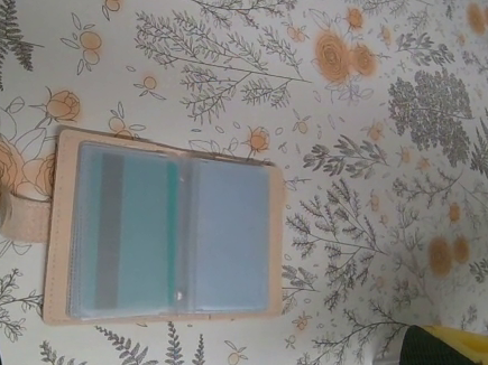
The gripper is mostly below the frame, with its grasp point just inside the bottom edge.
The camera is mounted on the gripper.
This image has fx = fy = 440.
### You're trying to reach the wallet. Move left or right?
Left

